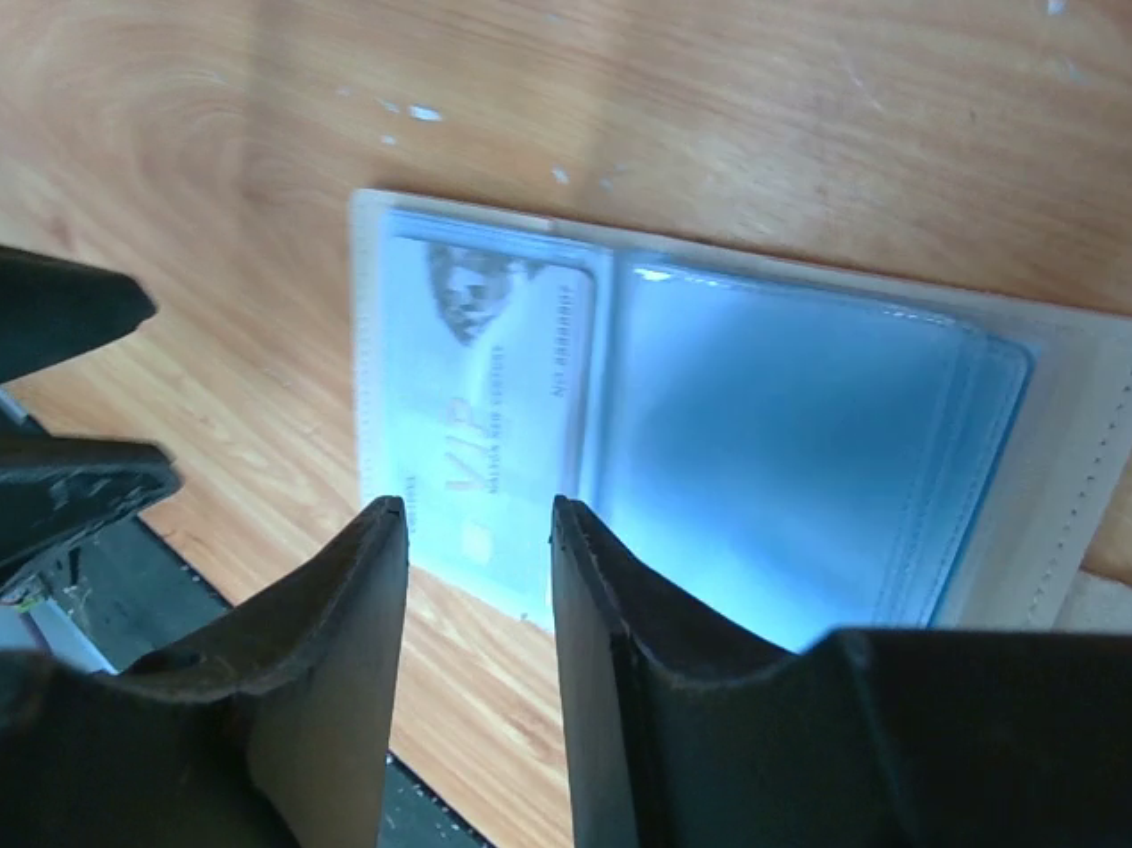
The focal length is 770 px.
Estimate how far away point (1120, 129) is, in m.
0.103
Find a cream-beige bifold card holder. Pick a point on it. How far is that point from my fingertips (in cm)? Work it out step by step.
Where the fingertips would meet: at (446, 516), depth: about 14.9 cm
Cream-beige bifold card holder: at (844, 437), depth: about 13.5 cm
Forward = object depth - fingertip depth = 13.5 - 14.9 = -1.4 cm
Right of the fingertips: about 7.1 cm
Down from the fingertips: about -1.5 cm
Straight-line distance = sqrt(forward^2 + right^2 + down^2) = sqrt((-1.4)^2 + 7.1^2 + (-1.5)^2) = 7.4 cm
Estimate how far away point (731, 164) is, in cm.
13.6
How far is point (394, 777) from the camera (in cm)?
27.4
